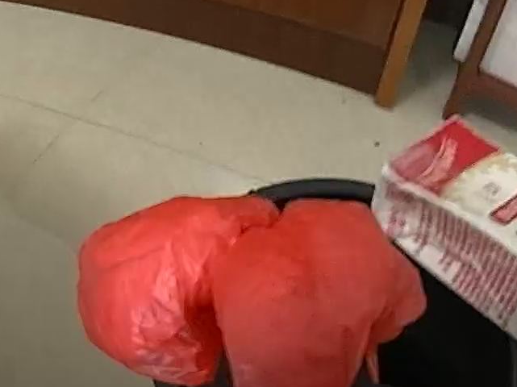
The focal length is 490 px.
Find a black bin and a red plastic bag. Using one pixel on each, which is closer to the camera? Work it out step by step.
Black bin: pixel (463, 371), depth ≈ 35.5 cm
Red plastic bag: pixel (144, 269), depth ≈ 11.7 cm
Compare the depths: 11.7 < 35.5
Closer: red plastic bag
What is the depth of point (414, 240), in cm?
17.9
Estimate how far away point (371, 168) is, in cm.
73.1
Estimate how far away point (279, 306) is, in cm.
10.2
